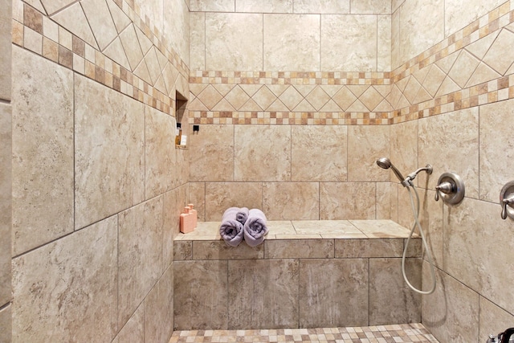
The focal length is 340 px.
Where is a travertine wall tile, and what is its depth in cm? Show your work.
Pixel: (41, 150)
Edge pixels: (41, 59), (41, 243)
Apparent span = 243 − 59 = 184 px
Actual span ≈ 38.1 cm
Depth = focal length × actual span / apparent span = 340 × 38.1 / 184 = 70.4 cm
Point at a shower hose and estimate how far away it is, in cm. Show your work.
Pixel: (423, 240)
Edge pixels: (412, 185), (422, 293)
Apparent span = √((422 − 412)² + (293 − 185)²) = 108 px
Actual span ≈ 47.5 cm
Depth = focal length × actual span / apparent span = 340 × 47.5 / 108 = 149.5 cm
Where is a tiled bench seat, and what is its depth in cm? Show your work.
Pixel: (296, 278)
Edge pixels: (176, 283), (419, 271)
Apparent span = √((419 − 176)² + (283 − 271)²) = 243 px
Actual span ≈ 108.0 cm
Depth = focal length × actual span / apparent span = 340 × 108.0 / 243 = 151.1 cm
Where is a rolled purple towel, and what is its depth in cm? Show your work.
Pixel: (231, 227)
Edge pixels: (229, 208), (233, 246)
Apparent span = √((233 − 229)² + (246 − 208)²) = 38 px
Actual span ≈ 16.1 cm
Depth = focal length × actual span / apparent span = 340 × 16.1 / 38 = 144.1 cm
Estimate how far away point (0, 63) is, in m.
0.561
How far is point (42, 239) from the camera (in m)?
0.710
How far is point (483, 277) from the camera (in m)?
1.190
